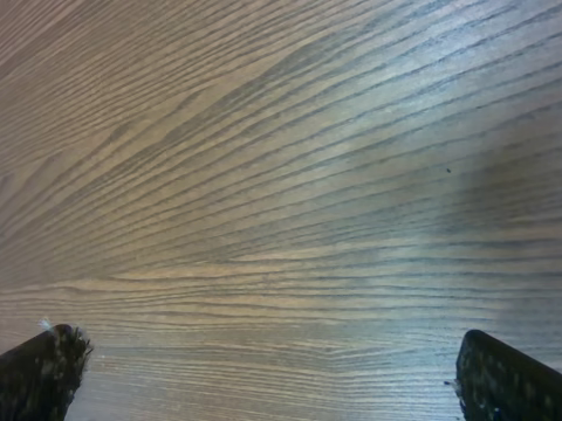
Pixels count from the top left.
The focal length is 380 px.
What's the range from the camera to the spot at (x=449, y=154) (centimetres)? A rough figure will do. Digits only.

20

which one is more distant the spot at (x=327, y=259) or the spot at (x=42, y=340)

spot at (x=327, y=259)

does the camera sit more than 50 cm from the spot at (x=87, y=170)
Yes or no?

no

Under 10 cm from the camera, the spot at (x=232, y=194)? Yes or no?

no

